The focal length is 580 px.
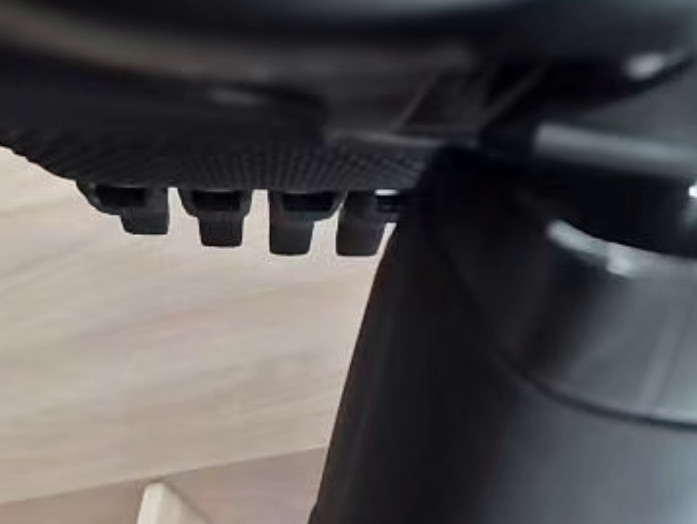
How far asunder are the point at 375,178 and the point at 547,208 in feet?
0.084

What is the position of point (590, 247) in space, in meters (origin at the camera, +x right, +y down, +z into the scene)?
(0.016, -0.001, 0.043)

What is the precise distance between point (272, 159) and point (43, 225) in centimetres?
30.1

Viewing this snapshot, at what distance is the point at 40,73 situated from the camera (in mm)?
48

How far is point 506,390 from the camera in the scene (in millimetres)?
45

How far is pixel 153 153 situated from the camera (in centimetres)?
6.4

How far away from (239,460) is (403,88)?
411 mm

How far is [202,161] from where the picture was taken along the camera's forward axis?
0.219 feet

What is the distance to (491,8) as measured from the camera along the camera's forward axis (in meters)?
0.044

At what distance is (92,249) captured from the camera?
12.71 inches

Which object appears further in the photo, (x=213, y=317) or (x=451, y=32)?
(x=213, y=317)

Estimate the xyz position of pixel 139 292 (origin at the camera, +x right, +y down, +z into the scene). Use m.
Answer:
(-0.126, 0.018, 0.338)

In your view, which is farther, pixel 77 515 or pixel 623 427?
pixel 77 515

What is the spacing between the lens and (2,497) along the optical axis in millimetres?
462

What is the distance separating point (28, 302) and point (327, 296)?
19.1cm

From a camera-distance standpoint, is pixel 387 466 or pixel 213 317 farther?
pixel 213 317

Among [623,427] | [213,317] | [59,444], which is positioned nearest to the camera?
[623,427]

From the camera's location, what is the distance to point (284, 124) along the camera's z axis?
0.054 m

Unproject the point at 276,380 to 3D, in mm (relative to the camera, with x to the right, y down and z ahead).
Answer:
(-47, 77, 369)

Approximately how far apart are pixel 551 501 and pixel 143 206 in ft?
0.353

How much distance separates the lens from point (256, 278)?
1.076 ft

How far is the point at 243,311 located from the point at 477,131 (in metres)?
0.300

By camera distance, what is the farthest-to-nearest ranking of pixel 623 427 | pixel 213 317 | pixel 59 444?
pixel 59 444 → pixel 213 317 → pixel 623 427
